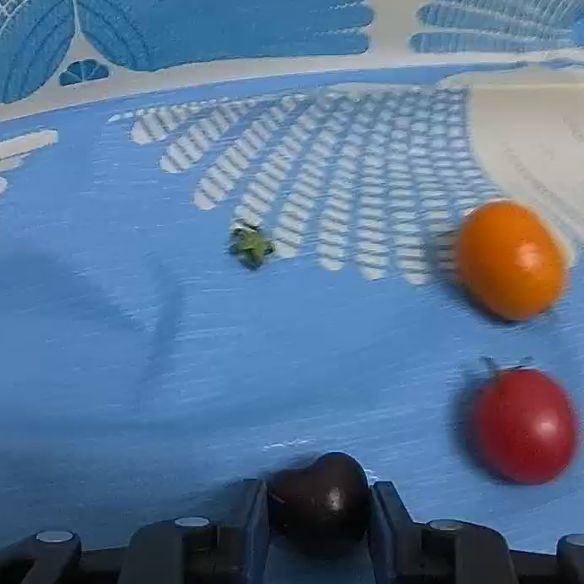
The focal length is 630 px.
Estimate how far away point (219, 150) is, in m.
0.226
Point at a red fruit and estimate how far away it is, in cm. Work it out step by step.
Pixel: (524, 428)
Opposite edges: (523, 368), (523, 483)
Apparent span = 483 - 368 = 115 px
True span ≈ 3.3 cm
Distance = focal length * true span / apparent span = 630 * 3.3 / 115 = 18.1 cm
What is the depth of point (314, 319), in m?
0.203
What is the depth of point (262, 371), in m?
0.191
